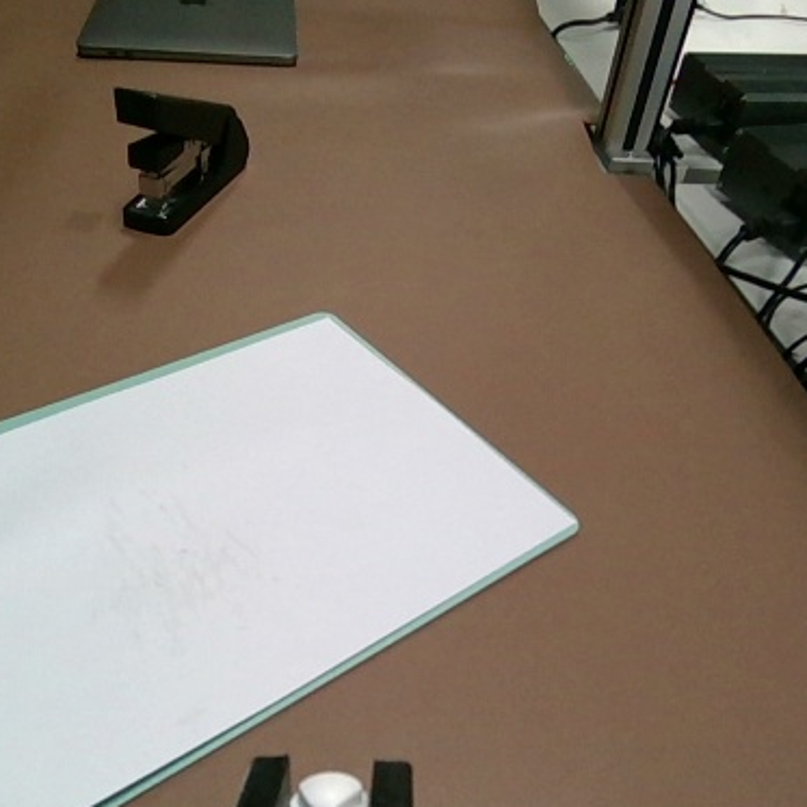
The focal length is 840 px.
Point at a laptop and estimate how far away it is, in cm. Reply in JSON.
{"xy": [204, 24], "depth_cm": 86.1}
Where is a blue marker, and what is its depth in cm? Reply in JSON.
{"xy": [329, 799], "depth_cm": 14.0}
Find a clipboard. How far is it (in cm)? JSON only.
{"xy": [141, 561], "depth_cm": 37.1}
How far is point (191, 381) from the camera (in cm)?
46.4
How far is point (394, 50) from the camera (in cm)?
89.1
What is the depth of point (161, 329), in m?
0.498
